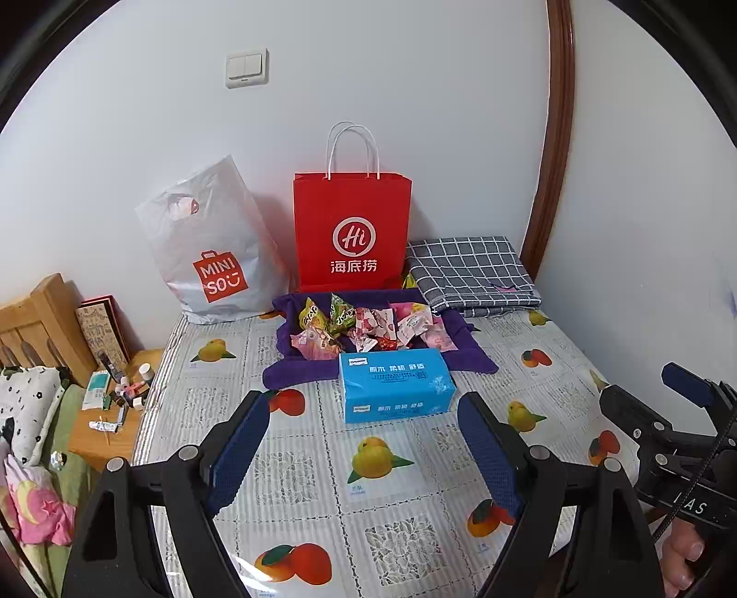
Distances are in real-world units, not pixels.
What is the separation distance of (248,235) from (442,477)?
18.80 inches

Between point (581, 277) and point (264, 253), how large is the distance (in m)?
0.80

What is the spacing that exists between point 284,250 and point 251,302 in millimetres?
167

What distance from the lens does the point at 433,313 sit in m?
0.53

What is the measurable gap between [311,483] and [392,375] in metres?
0.18

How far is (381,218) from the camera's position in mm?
523

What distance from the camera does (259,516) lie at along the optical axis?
0.831ft

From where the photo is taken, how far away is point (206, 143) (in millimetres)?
435

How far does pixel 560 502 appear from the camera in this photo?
4.9cm

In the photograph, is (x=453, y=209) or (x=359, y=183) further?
(x=453, y=209)

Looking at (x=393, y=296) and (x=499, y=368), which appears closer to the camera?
(x=499, y=368)

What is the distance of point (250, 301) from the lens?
1.739ft

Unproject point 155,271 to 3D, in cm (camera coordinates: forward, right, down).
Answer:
(57.1, -52.5, -12.1)

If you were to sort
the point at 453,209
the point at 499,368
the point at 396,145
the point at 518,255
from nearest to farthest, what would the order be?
1. the point at 499,368
2. the point at 396,145
3. the point at 453,209
4. the point at 518,255

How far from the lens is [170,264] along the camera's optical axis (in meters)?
0.44

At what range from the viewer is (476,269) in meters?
0.67

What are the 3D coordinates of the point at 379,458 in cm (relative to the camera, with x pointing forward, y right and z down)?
(33.3, 2.2, 17.9)
